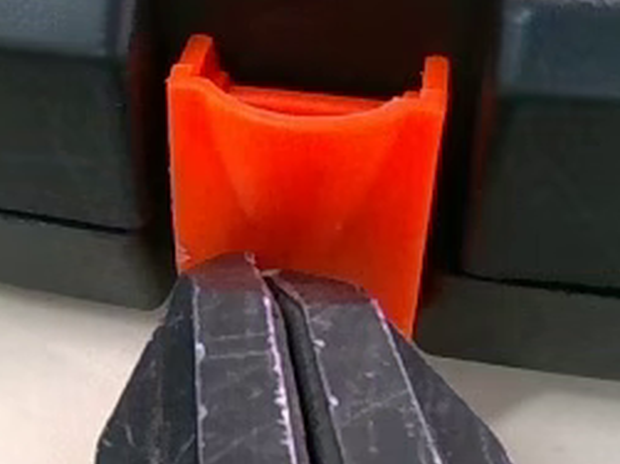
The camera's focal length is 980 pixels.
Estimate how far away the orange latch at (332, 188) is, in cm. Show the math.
Actual size ≈ 2.8 cm
Edges: (168, 174), (436, 197)
Size in the image = √((436 − 168)² + (197 − 174)²) = 269 px
Distance = focal length × actual size ÷ size in the image = 980 × 2.8 ÷ 269 = 10.2 cm
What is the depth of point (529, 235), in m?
0.101
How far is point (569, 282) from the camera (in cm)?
10.6
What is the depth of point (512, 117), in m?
0.091
